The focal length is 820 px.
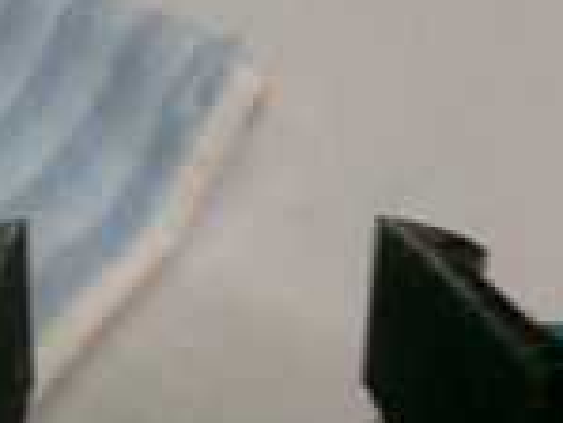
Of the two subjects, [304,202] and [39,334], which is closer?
[39,334]

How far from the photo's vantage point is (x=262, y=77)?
20.9 cm

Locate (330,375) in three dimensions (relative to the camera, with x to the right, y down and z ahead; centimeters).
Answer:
(0.9, 3.2, 16.3)

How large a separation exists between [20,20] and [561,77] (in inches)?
5.51

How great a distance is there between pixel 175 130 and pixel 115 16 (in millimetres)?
39

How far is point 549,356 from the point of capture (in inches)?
2.99

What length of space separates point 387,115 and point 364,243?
4.0 cm

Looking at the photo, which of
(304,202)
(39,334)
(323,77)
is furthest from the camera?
(323,77)

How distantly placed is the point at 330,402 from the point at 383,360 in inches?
2.42

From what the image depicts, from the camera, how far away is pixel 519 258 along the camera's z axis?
7.29 inches

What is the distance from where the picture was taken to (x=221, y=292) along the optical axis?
0.172 metres

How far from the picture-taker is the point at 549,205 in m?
0.195

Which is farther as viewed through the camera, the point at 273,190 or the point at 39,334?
the point at 273,190

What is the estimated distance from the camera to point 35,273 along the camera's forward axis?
0.558 ft

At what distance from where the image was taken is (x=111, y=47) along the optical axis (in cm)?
21.3

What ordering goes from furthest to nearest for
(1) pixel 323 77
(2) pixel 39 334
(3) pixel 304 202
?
(1) pixel 323 77 > (3) pixel 304 202 > (2) pixel 39 334

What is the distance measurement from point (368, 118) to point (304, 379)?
74mm

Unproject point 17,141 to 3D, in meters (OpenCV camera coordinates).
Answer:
(-0.064, -0.017, 0.194)

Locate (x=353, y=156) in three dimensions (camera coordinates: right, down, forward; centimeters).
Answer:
(1.6, -1.3, 20.0)

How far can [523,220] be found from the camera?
0.630 feet

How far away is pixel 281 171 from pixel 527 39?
0.080 metres

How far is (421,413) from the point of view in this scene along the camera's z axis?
9.1 cm
